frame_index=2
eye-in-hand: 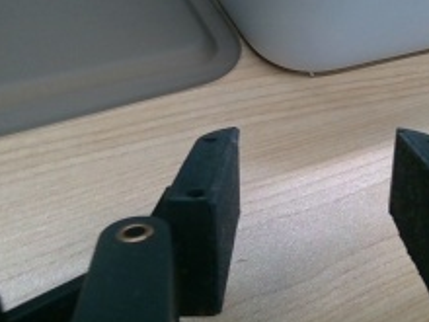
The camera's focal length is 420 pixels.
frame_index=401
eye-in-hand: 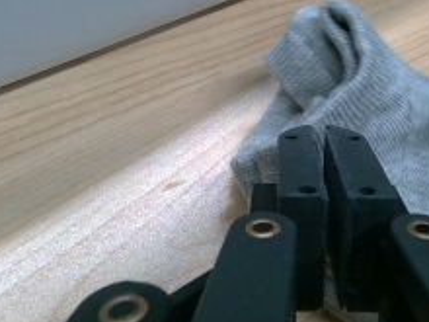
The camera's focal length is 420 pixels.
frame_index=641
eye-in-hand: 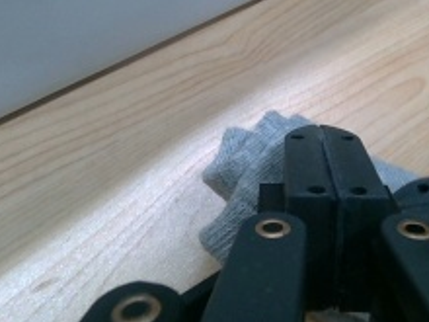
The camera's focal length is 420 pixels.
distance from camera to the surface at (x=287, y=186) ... 7.8 cm.
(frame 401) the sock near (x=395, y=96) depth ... 10.7 cm.
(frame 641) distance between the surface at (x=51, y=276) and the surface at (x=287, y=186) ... 7.5 cm.
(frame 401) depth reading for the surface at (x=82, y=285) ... 10.7 cm.
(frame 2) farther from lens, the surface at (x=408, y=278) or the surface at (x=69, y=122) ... The surface at (x=69, y=122).
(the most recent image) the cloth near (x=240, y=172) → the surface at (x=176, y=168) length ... 4.5 cm.
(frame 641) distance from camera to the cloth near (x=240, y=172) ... 10.1 cm.
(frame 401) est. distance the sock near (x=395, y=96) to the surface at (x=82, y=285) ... 9.1 cm.
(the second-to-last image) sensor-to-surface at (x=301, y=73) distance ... 11.7 cm.
